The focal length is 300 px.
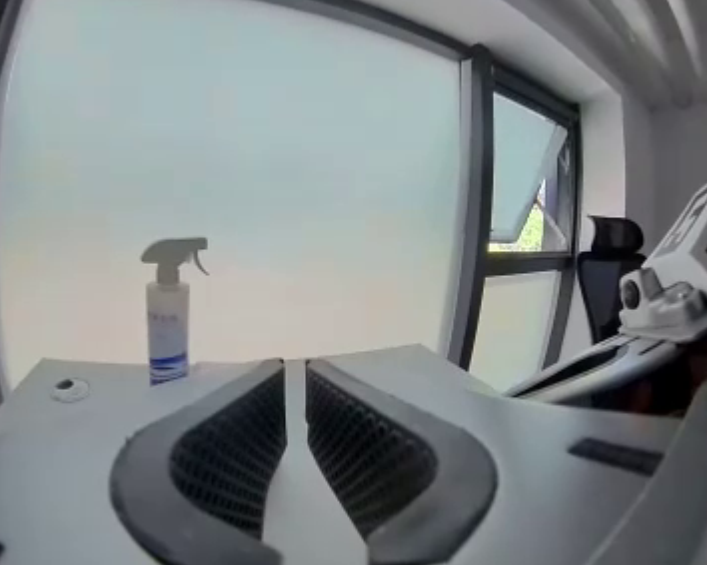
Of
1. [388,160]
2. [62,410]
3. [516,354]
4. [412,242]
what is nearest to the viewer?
[62,410]

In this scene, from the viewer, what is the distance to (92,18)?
0.437m

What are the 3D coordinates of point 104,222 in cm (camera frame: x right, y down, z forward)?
(-66.5, -13.4, 63.3)

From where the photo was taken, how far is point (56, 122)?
1.608 ft

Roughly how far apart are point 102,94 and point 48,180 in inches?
11.30

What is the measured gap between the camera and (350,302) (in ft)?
3.456

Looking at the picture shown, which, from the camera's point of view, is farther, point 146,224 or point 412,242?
point 412,242

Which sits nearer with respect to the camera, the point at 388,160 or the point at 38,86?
the point at 38,86

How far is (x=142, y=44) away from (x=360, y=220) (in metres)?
0.878

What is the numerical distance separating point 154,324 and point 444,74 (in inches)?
50.77

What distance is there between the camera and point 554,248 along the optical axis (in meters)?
1.683

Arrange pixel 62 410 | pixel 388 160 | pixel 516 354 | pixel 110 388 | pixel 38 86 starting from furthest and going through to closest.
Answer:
pixel 516 354
pixel 388 160
pixel 38 86
pixel 110 388
pixel 62 410

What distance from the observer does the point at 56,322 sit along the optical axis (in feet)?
2.065

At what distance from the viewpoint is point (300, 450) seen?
377 millimetres

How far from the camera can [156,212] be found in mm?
694

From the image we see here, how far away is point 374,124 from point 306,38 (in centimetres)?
37.0

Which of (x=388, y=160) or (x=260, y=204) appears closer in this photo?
(x=260, y=204)

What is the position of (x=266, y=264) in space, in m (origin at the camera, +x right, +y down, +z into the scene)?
(-0.259, -0.049, 0.881)

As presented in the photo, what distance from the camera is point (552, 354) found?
1.754 metres

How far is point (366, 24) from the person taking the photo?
2.620 ft

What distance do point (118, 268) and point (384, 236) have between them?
0.849m

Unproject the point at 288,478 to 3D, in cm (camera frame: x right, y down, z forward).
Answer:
(-6.6, 23.0, 32.9)

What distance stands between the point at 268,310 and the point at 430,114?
0.924 metres
